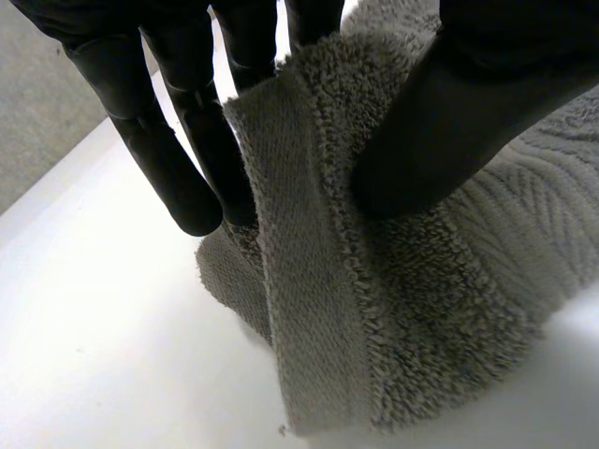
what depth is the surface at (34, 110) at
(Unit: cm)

Close to 51.3 centimeters.

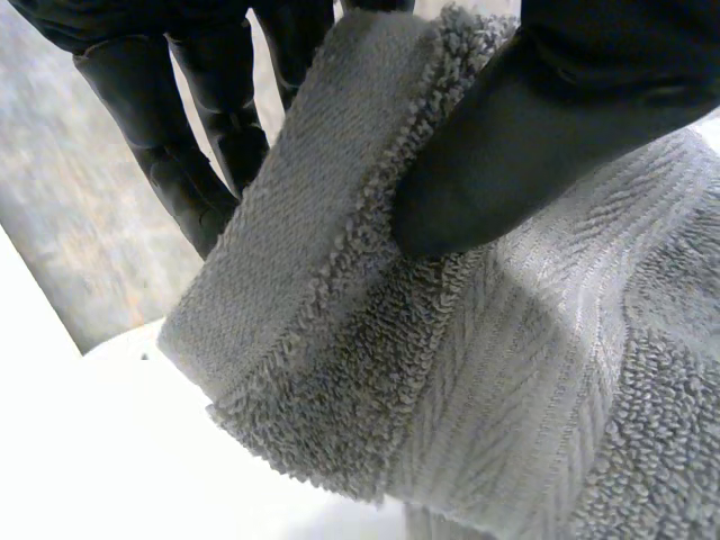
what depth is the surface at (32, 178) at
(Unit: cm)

Close to 54.7 centimeters.

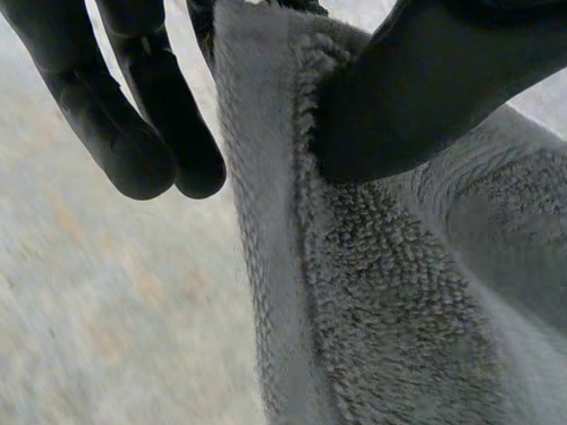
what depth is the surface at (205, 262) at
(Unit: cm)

Close to 64.6 centimeters.

